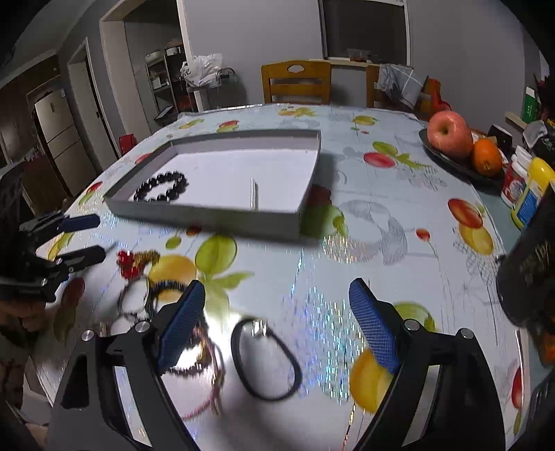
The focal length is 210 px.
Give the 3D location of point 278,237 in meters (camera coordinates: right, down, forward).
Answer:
(0.003, 0.009, 0.194)

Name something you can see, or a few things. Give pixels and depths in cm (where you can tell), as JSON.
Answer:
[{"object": "black bead bracelet", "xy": [161, 187]}, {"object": "black ring band", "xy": [264, 357]}, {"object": "dark plate", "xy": [445, 160], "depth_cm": 24.8}, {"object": "shallow grey tray", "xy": [207, 217], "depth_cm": 19.6}, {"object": "apple", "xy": [449, 133]}, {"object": "thin silver stick", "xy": [253, 194], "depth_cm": 24.9}]

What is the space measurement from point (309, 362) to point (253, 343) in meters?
0.041

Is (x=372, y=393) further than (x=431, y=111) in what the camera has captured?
No

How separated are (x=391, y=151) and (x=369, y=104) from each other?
2.867 feet

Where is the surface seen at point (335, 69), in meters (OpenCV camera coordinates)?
(0.358, -0.936, 0.975)

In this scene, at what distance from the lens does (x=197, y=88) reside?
1087 millimetres

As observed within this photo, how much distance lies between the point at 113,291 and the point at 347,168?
0.329m

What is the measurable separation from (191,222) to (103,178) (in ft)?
1.329

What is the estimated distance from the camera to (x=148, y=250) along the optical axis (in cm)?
20.3

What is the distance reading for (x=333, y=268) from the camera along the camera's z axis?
0.169 m

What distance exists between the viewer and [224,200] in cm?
25.0

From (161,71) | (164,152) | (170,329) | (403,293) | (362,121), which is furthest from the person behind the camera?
(161,71)

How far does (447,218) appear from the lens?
19.1 centimetres

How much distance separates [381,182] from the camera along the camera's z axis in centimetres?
25.0

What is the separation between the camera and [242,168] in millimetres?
301

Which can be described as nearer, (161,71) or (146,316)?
(146,316)

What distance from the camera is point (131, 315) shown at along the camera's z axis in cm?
14.9
